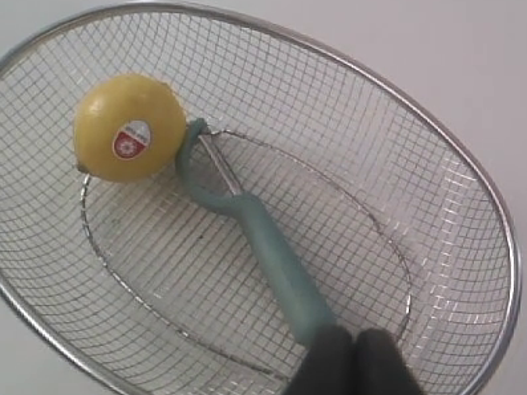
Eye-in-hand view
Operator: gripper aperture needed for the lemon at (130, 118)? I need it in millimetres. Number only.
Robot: 59
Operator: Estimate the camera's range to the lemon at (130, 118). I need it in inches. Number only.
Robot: 14
